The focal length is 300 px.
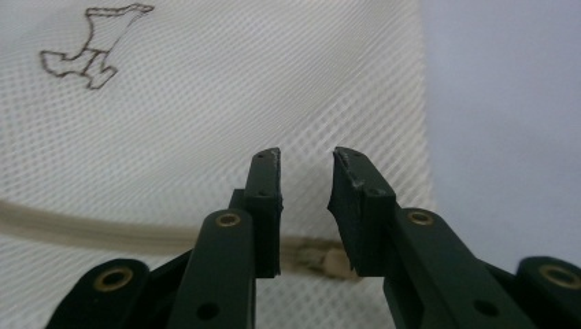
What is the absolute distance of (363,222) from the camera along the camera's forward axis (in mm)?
76

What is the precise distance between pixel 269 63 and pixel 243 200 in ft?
0.41

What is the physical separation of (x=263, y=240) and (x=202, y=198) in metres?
0.06

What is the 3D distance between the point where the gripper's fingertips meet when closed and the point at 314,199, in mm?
8

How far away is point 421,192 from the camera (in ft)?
0.38

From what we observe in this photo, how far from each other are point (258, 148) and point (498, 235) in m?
0.11

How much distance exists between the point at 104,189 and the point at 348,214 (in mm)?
124

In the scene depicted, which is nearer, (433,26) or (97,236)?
(97,236)

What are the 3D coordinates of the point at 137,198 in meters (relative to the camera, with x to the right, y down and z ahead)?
(-0.071, 0.016, 0.138)

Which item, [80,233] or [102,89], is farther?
[102,89]

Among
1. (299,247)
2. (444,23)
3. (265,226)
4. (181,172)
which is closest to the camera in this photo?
(265,226)

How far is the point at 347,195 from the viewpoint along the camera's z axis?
86 mm

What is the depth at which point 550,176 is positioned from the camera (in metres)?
0.13

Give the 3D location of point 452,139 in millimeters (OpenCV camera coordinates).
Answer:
(80, -12, 145)

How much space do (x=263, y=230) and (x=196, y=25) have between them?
0.556ft

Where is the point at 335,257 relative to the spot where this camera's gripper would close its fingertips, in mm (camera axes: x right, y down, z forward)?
(7, 25, -11)

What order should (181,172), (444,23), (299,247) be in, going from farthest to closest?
1. (444,23)
2. (181,172)
3. (299,247)

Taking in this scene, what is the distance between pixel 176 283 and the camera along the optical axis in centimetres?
6.5

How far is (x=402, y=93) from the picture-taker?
0.14m

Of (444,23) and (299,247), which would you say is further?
(444,23)

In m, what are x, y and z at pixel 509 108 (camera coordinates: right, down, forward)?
(0.110, -0.028, 0.148)

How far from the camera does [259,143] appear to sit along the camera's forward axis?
5.92 inches

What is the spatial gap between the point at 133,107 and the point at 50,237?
0.257 ft

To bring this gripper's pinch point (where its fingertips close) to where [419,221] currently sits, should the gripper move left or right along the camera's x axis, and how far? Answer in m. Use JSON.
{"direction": "right", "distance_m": 0.022}

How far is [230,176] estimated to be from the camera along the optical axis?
13.5cm

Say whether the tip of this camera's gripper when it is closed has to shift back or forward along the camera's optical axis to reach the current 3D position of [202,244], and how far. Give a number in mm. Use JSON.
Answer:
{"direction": "back", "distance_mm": 49}

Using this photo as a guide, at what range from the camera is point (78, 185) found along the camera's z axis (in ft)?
0.49
